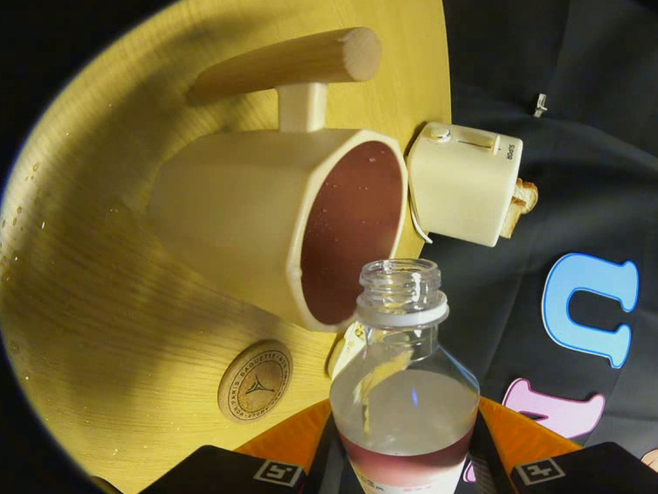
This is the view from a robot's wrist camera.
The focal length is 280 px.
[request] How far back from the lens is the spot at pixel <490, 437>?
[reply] The spot at pixel <490, 437> has a depth from the camera of 7.0 cm.
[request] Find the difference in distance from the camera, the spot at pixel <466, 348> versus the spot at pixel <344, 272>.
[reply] How much farther the spot at pixel <466, 348> is than the spot at pixel <344, 272> from the camera: 41.1 cm.
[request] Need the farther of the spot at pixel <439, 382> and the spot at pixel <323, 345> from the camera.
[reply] Of the spot at pixel <439, 382> and the spot at pixel <323, 345>, the camera is farther from the spot at pixel <323, 345>.
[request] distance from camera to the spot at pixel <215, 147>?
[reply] Measured from the camera, the spot at pixel <215, 147> is 8.9 cm away.
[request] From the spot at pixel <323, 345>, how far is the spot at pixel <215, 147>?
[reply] From the spot at pixel <323, 345> to the spot at pixel <215, 147> it is 27.4 cm.
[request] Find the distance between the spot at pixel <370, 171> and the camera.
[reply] The picture puts the spot at pixel <370, 171> at a depth of 10.9 cm.
